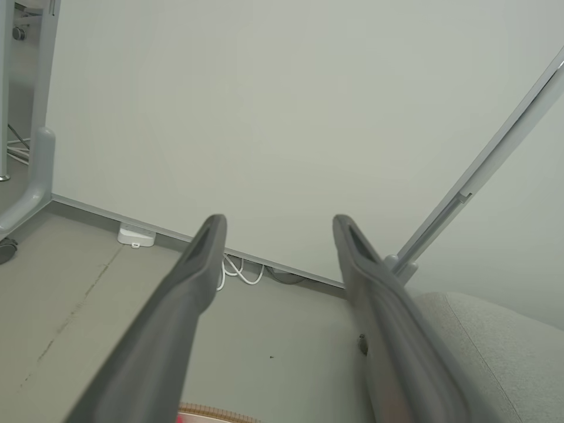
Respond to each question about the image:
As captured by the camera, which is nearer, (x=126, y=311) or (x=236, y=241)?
(x=126, y=311)

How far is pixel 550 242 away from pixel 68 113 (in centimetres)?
136.6

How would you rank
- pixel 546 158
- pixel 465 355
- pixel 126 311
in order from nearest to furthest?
pixel 465 355 → pixel 126 311 → pixel 546 158

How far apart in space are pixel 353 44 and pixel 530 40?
1.261ft

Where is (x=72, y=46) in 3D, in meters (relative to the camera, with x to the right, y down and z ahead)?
(-0.409, -0.323, 0.545)

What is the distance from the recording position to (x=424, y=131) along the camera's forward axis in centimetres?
66.4

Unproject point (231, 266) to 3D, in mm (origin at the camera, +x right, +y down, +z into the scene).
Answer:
(-152, 164, 874)

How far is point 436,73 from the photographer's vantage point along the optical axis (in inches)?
23.42

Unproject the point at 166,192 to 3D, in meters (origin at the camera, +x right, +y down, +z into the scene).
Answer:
(-0.287, -0.047, 0.721)

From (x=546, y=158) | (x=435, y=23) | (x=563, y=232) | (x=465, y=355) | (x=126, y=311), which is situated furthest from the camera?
(x=563, y=232)

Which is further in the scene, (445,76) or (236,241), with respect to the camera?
(236,241)

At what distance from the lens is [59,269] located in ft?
2.12

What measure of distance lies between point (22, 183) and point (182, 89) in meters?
0.59

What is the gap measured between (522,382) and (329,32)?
2.272ft

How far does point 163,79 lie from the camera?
583mm

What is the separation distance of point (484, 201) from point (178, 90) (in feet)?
2.73

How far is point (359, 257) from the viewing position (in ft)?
0.28

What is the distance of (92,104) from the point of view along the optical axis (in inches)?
23.78

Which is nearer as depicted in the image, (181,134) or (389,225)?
(181,134)

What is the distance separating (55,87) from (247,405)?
760mm

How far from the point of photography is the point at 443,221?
805 mm

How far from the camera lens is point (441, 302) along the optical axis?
0.59 meters

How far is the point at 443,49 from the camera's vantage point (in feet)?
1.87
